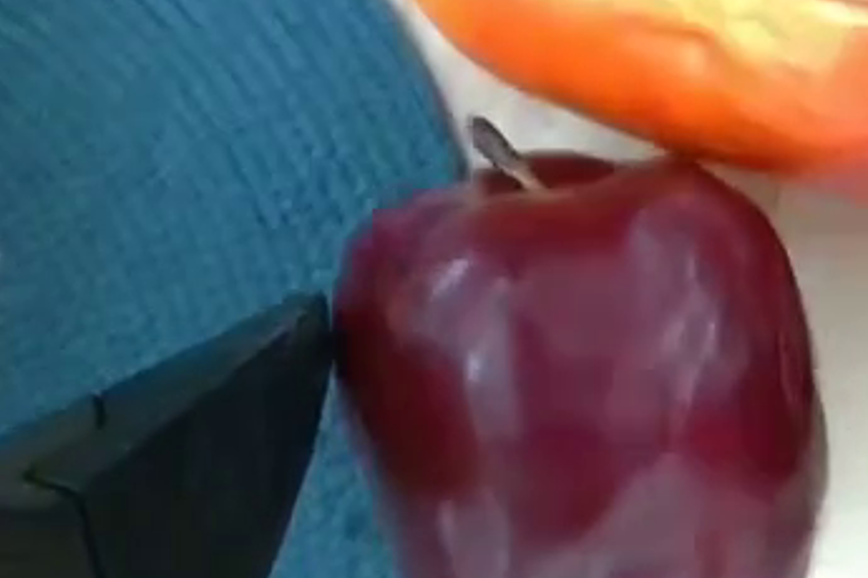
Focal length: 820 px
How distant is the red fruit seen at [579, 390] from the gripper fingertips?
About 0.015 m
